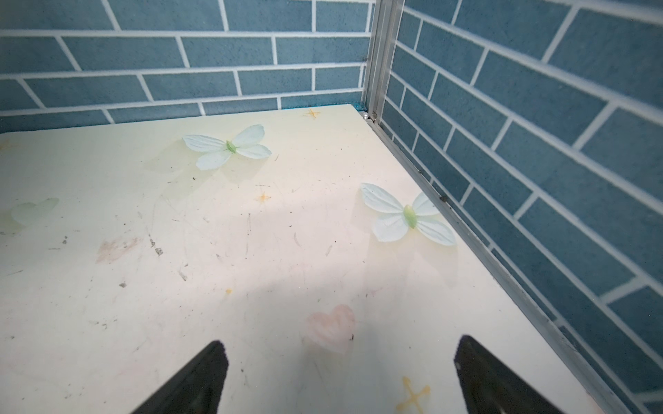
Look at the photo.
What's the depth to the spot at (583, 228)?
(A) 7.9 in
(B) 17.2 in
(A) 7.9 in

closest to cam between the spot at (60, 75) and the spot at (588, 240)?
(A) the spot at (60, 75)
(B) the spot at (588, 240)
(B) the spot at (588, 240)

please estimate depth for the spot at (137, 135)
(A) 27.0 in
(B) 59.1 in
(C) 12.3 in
(C) 12.3 in

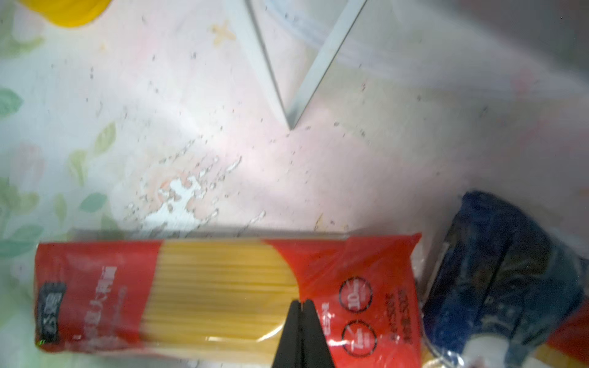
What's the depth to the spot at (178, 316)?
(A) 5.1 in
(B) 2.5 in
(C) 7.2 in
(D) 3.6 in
(A) 5.1 in

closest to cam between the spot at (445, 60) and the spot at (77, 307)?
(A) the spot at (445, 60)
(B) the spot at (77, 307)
(B) the spot at (77, 307)

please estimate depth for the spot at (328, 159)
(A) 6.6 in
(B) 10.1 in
(A) 6.6 in

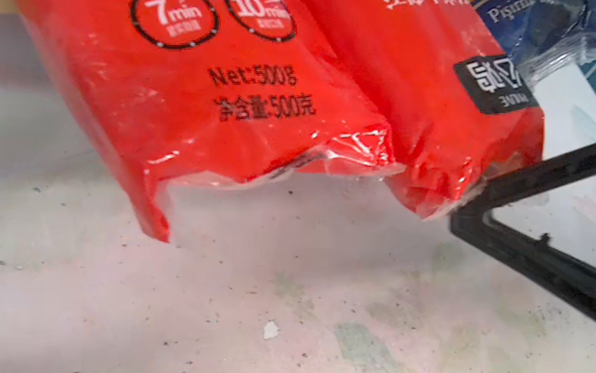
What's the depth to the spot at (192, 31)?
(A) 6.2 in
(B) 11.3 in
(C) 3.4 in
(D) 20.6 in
(A) 6.2 in

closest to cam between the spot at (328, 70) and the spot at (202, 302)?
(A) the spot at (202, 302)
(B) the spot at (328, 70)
(B) the spot at (328, 70)

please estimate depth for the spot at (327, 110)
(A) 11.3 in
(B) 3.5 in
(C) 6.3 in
(C) 6.3 in

